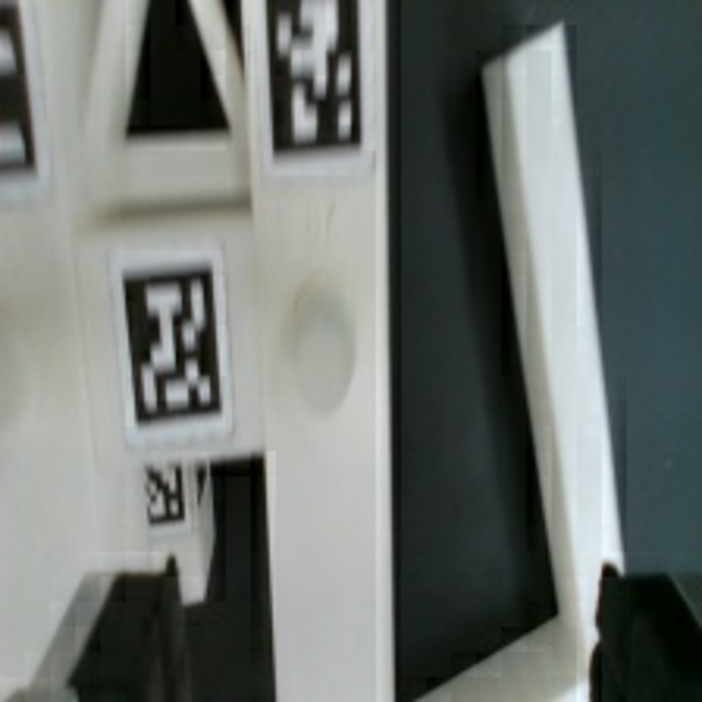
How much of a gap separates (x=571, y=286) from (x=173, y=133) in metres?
0.162

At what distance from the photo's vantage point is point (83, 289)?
11.1 cm

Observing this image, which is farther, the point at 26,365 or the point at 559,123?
the point at 559,123

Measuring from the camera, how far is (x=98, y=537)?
120 millimetres

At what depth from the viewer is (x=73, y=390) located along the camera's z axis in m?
0.114

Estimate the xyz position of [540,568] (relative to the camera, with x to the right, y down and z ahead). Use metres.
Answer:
(0.089, 0.061, 0.239)

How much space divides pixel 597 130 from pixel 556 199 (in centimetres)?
4.3

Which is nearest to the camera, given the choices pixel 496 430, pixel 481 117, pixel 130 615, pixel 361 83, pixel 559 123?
pixel 130 615

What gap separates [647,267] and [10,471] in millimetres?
239

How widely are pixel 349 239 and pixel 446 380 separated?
122mm

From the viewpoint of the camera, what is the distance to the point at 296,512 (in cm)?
12.1

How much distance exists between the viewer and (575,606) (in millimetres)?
217

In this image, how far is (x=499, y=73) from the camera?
7.41 inches

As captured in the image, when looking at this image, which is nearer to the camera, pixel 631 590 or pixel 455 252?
pixel 631 590

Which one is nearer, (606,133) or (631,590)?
(631,590)

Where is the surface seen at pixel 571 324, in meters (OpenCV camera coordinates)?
(0.084, -0.005, 0.194)

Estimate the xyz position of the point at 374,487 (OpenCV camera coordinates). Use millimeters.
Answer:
(4, 19, 120)

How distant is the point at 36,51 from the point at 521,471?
205 mm

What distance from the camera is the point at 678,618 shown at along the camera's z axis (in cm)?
7.3

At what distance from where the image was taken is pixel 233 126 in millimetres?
115

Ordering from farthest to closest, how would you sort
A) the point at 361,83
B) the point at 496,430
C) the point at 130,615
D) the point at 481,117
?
the point at 496,430 > the point at 481,117 > the point at 361,83 > the point at 130,615

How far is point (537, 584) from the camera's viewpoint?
240mm

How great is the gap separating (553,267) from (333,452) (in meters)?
0.112
